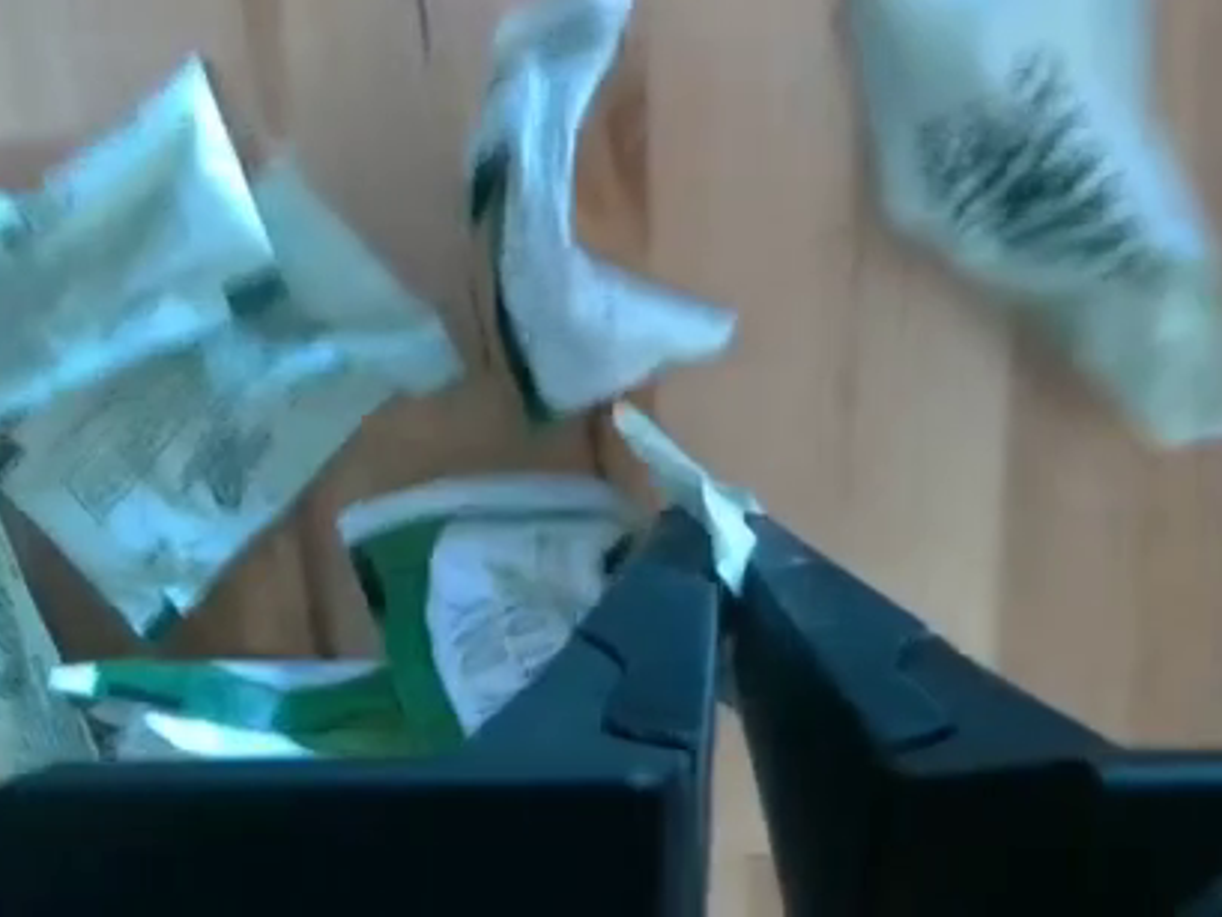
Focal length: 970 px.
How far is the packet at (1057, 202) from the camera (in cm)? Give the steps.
True size ≈ 3.1 cm
Opposite edges: (916, 239), (1182, 171)
Apparent size = √((1182 - 916)² + (239 - 171)²) = 275 px
Depth = focal length · true size / apparent size = 970 · 3.1 / 275 = 10.9 cm
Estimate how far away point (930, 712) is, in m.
0.063
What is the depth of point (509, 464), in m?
0.126
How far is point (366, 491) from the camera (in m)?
0.128
